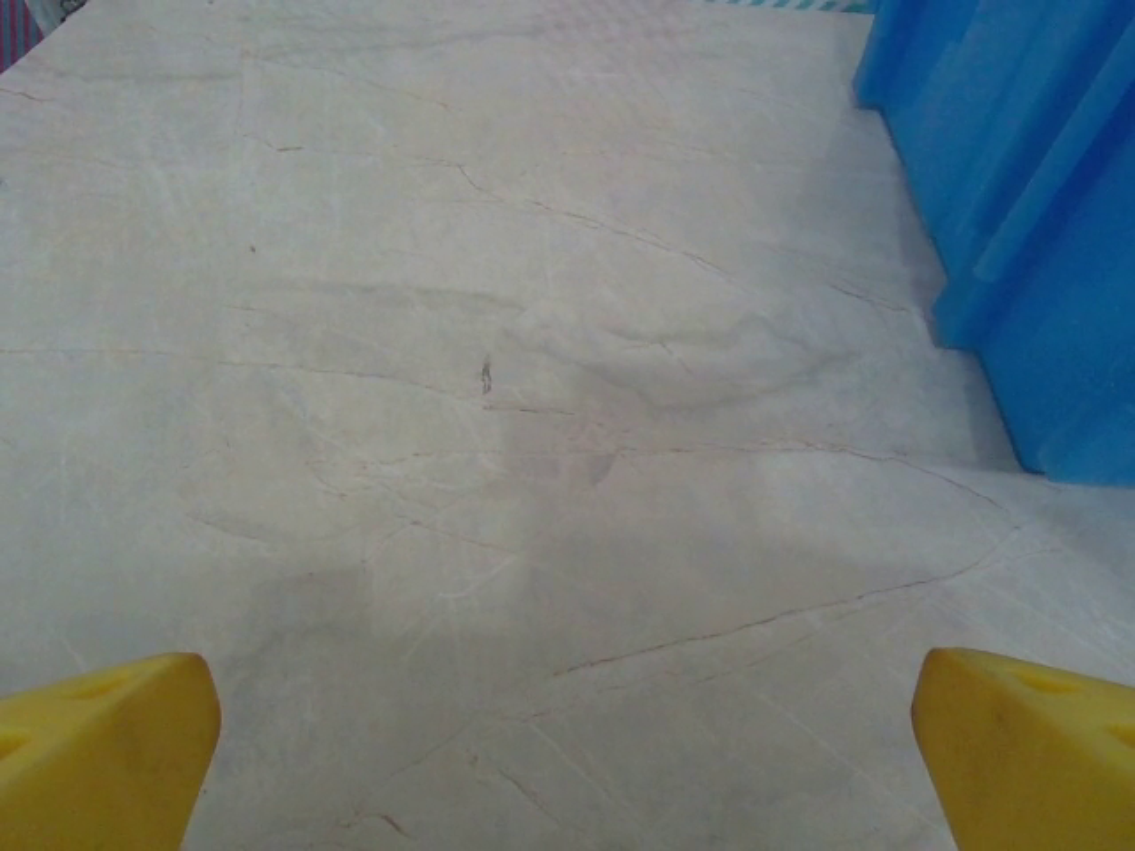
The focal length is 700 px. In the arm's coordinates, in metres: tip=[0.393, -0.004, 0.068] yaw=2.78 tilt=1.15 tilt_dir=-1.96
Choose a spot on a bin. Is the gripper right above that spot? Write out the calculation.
Bin: at (1029, 213)
Where the gripper would land: (549, 783)
Error right in the picture ≈ 0.107 m
Error up in the picture ≈ 0.106 m
Picture right, in the arm's axes = (cos(yaw), sin(yaw)) = (cos(2.78), sin(2.78)) = (-0.935, 0.354)
Picture up, in the arm's axes = (-sin(yaw), cos(yaw)) = (-0.354, -0.935)
Move = error right × picture right + error up × picture up = 0.107 × (-0.935, 0.354) + 0.106 × (-0.354, -0.935) = (-0.138, -0.061) m
New position = tip + move = (0.393, -0.004) + (-0.138, -0.061) = (0.255, -0.065) m
Distance to move = √((-0.138)² + (-0.061)²) = 0.151 m
Lined up (within 0.02 m)? 0.151 ≥ 0.02, so no
